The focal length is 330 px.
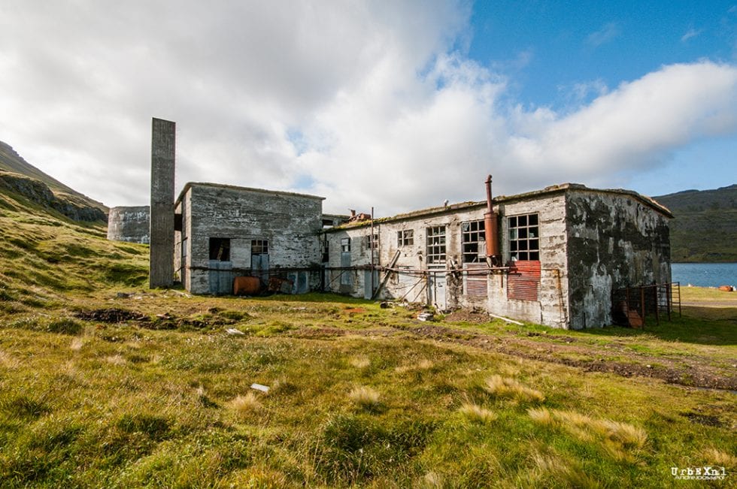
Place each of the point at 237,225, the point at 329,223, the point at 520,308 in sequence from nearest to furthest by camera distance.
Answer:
1. the point at 520,308
2. the point at 237,225
3. the point at 329,223

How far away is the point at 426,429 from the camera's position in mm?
4918

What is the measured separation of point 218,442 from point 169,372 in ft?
10.9

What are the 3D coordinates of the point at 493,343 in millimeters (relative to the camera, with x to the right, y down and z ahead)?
(4278, 3391, 11133)

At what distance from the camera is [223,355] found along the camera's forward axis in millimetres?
7723

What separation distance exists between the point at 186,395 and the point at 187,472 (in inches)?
89.8

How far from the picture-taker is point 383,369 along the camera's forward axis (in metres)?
7.56

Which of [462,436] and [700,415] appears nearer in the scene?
[462,436]

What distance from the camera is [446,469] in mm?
3947

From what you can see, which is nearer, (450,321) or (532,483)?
(532,483)

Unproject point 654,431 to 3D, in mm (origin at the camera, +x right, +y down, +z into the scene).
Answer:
(4257, 2786, 4848)

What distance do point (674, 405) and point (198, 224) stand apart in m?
24.7

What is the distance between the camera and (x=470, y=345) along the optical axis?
1103 centimetres

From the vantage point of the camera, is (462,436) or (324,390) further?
(324,390)

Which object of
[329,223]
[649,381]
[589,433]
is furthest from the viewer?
[329,223]

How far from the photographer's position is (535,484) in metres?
3.53

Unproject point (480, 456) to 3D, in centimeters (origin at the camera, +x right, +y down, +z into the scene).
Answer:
(143, 270, 415)

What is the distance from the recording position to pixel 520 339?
11.9 metres

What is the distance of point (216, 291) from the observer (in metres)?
23.1

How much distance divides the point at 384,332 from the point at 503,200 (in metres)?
8.33

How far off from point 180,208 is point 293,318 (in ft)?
61.3

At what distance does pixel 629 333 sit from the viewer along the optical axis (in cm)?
1298

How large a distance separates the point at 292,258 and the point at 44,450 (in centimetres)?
2325
